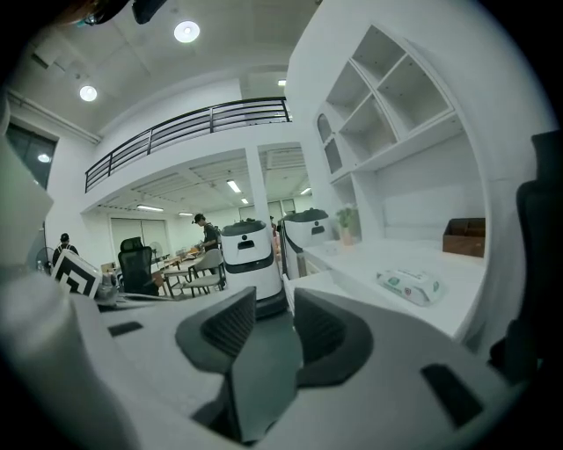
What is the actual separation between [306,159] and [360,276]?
2.02 meters

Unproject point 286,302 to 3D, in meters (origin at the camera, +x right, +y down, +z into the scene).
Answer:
(0.113, 0.873, 1.362)

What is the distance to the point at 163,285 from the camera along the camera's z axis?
220.4 cm

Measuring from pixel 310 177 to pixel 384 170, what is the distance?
4.341 feet

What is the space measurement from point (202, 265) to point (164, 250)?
5670mm

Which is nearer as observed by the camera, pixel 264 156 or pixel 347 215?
pixel 347 215

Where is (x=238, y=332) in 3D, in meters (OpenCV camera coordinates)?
(-0.026, 0.075, 0.075)

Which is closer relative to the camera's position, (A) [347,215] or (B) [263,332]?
(A) [347,215]

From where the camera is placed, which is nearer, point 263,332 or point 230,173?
point 263,332

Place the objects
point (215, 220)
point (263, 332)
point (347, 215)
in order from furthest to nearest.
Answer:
point (215, 220), point (263, 332), point (347, 215)

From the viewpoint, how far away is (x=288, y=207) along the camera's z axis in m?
4.88

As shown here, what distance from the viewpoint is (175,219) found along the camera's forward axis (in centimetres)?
526.7

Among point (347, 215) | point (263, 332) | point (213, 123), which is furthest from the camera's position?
point (213, 123)

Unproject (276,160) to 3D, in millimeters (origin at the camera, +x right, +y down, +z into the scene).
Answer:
(10, -1572, 3041)

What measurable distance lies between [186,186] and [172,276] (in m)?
2.48

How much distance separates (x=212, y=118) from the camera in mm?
2054

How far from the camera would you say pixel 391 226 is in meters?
0.78

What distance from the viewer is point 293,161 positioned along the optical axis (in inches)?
127.78

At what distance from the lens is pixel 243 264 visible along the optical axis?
1272 millimetres

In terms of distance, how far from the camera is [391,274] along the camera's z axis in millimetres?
303

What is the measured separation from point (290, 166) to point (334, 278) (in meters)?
3.44

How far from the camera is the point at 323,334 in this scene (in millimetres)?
64

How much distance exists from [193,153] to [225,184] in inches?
77.03
